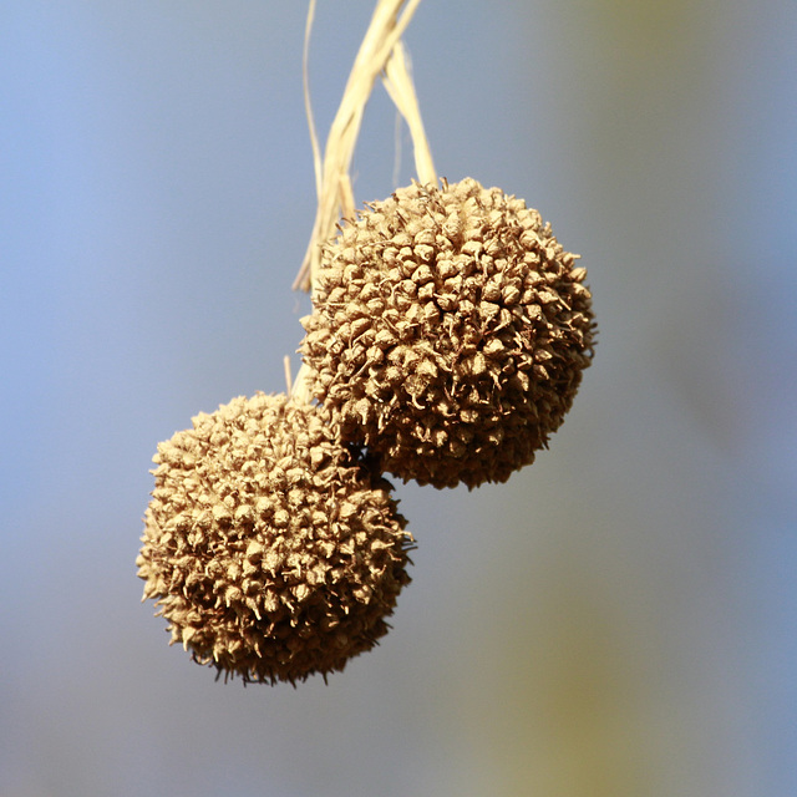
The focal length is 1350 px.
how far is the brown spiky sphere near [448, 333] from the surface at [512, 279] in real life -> about 0.7 centimetres
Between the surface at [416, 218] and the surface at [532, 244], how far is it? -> about 1.1 centimetres
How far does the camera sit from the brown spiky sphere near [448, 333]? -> about 11.8 centimetres
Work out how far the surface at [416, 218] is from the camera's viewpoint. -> about 12.3 centimetres
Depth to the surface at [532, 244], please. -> about 12.1 centimetres
